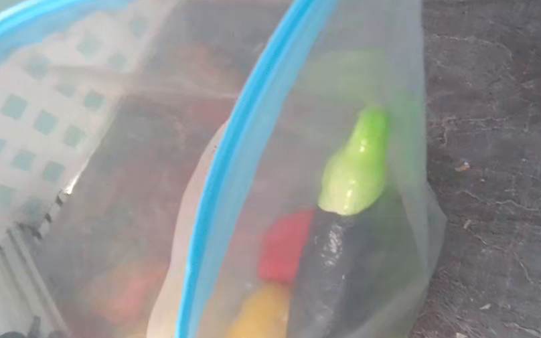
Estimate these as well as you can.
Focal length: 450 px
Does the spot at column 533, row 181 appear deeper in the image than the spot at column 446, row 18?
no
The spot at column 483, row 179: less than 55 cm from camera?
yes
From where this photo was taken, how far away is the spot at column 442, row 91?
38.6 cm
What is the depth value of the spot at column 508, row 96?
36.4 cm
